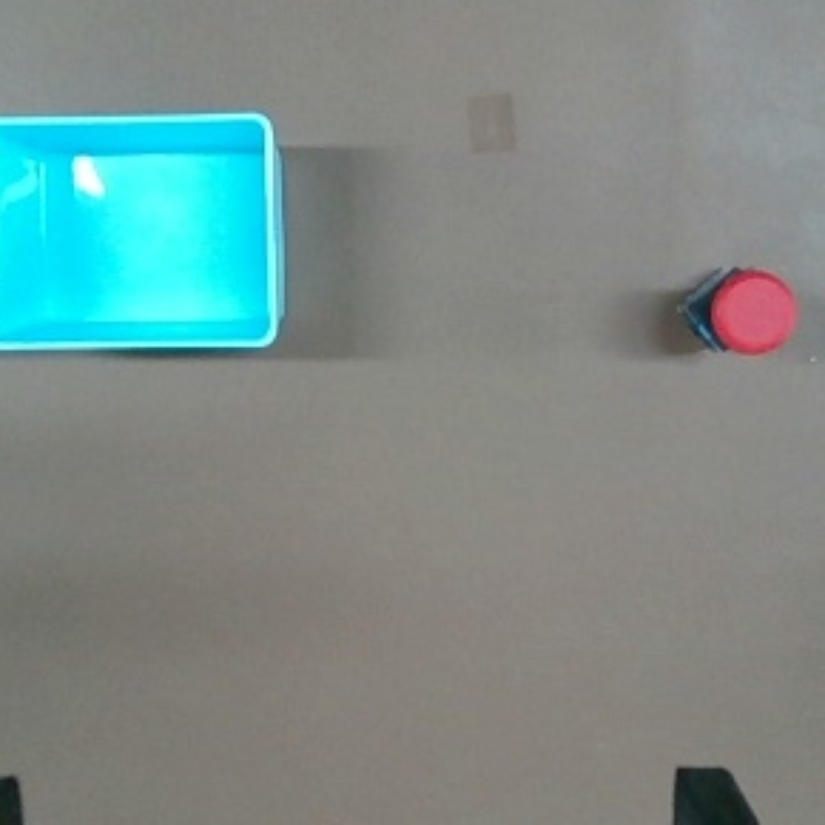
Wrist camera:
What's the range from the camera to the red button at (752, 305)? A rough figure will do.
roughly 50 cm
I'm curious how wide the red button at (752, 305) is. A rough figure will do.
roughly 4 cm
